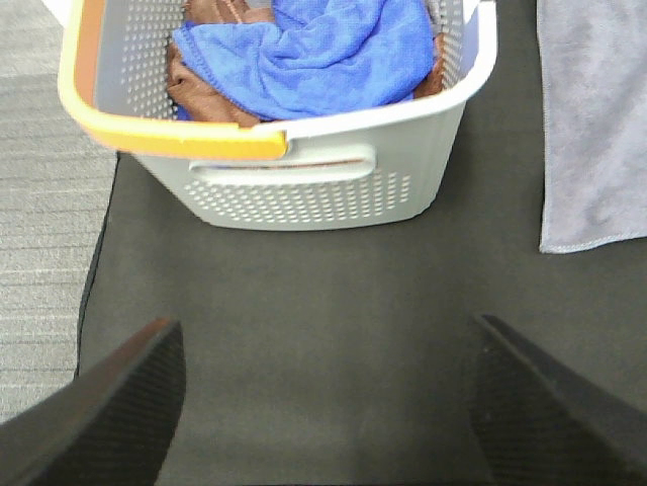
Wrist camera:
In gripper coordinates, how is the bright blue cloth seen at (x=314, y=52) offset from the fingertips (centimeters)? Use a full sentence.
Move the gripper 0.1 cm to the left, 5.5 cm up and 36.0 cm forward.
